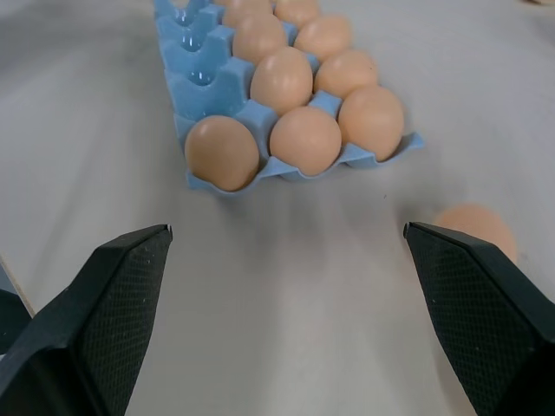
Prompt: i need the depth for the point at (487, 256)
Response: about 7.1 cm

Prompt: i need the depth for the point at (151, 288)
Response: about 8.5 cm

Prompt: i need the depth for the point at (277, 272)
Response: about 17.7 cm

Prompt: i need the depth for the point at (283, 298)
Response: about 16.8 cm

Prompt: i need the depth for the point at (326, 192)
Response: about 21.2 cm

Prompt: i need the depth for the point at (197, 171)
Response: about 18.7 cm

